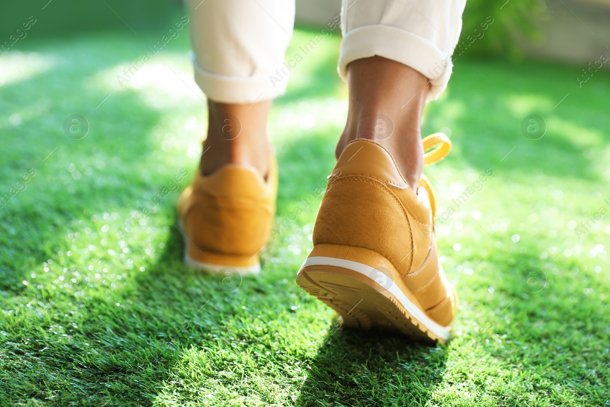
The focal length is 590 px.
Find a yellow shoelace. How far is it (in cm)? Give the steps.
Position in the image: (432, 158)
Edges: (432, 221), (437, 133)
Apparent span = sqrt((437 - 432)^2 + (221 - 133)^2) = 88 px
Real span: about 6.7 cm
Distance from the camera = focal length * real span / apparent span = 590 * 6.7 / 88 = 44.9 cm
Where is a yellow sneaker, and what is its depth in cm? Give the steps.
Position in the image: (381, 246)
Edges: (360, 138), (397, 330)
Apparent span = sqrt((397 - 360)^2 + (330 - 138)^2) = 196 px
Real span: about 12.8 cm
Distance from the camera = focal length * real span / apparent span = 590 * 12.8 / 196 = 38.5 cm
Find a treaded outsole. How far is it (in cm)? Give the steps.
Position in the image: (362, 302)
Edges: (300, 270), (444, 342)
Apparent span = sqrt((444 - 300)^2 + (342 - 270)^2) = 161 px
Real span: about 10.6 cm
Distance from the camera = focal length * real span / apparent span = 590 * 10.6 / 161 = 38.8 cm
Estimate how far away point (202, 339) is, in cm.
42.3
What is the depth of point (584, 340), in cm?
44.9
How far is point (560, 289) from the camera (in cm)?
51.9
